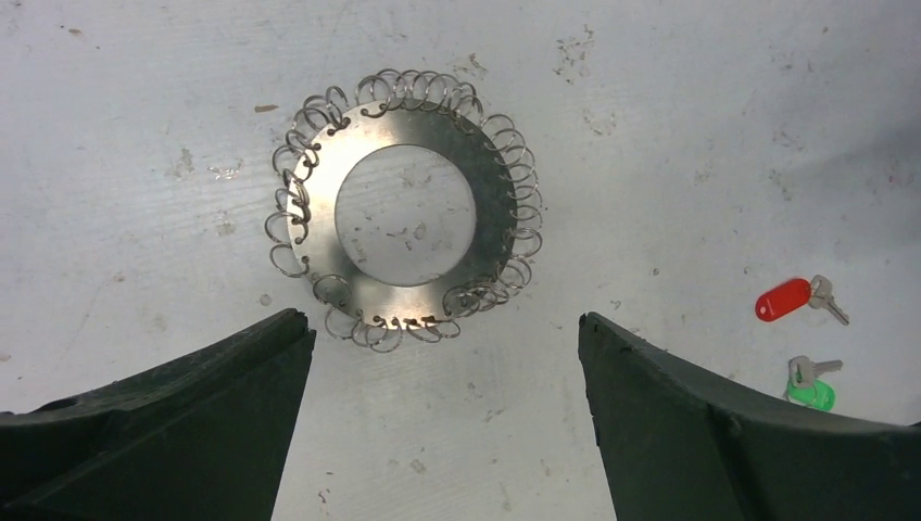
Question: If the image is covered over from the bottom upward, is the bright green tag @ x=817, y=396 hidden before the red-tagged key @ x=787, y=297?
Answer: yes

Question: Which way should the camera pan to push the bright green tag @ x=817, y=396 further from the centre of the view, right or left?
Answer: left

